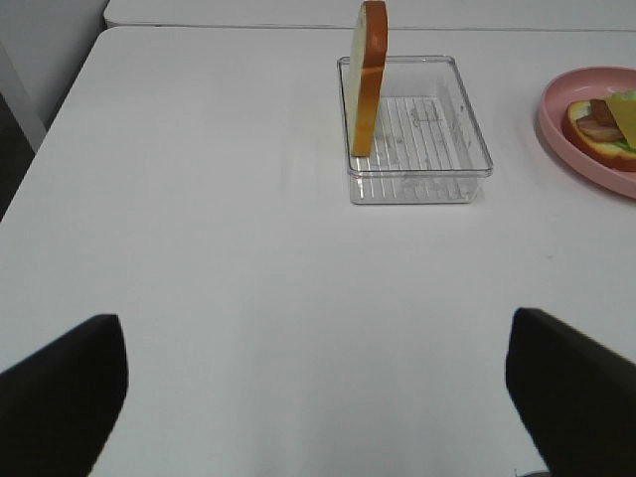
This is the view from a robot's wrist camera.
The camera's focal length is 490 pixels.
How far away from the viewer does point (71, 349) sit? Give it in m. 0.097 m
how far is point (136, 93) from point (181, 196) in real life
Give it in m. 0.187 m
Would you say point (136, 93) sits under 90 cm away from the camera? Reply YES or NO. YES
